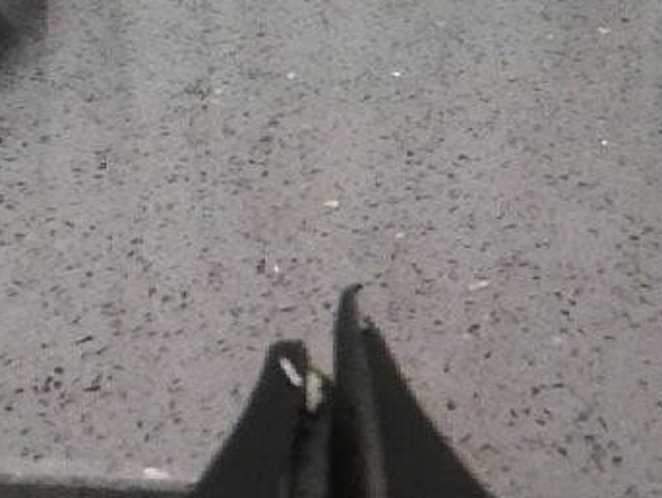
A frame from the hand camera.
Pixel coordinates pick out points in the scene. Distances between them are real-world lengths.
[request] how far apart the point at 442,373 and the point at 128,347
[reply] 6.6 centimeters
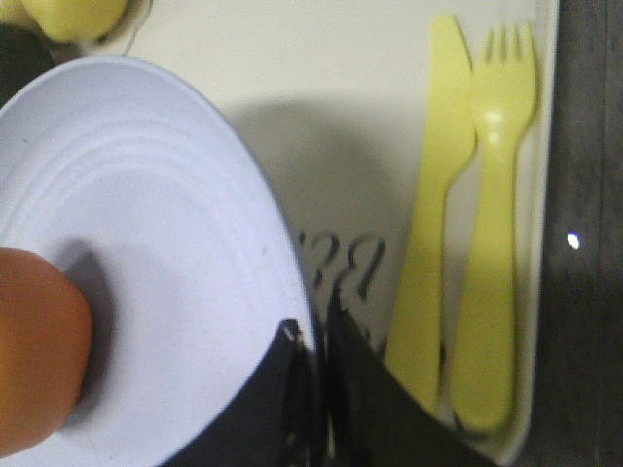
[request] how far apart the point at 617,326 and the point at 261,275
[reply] 12.8 centimeters
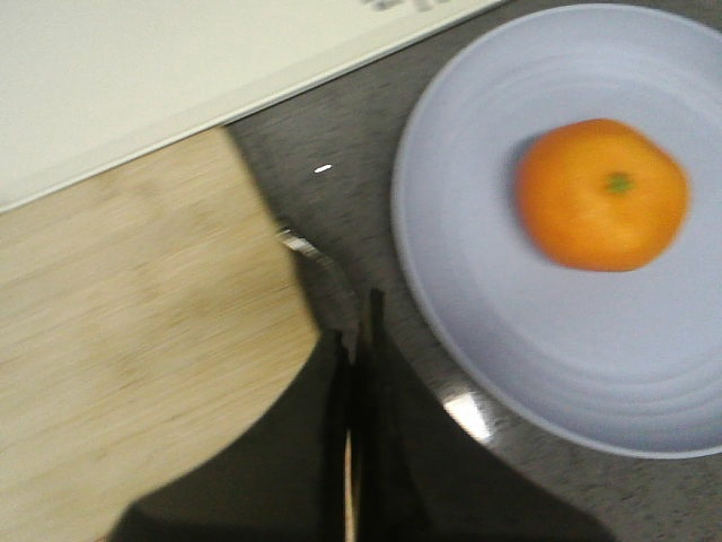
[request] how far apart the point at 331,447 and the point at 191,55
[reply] 28.3 centimeters
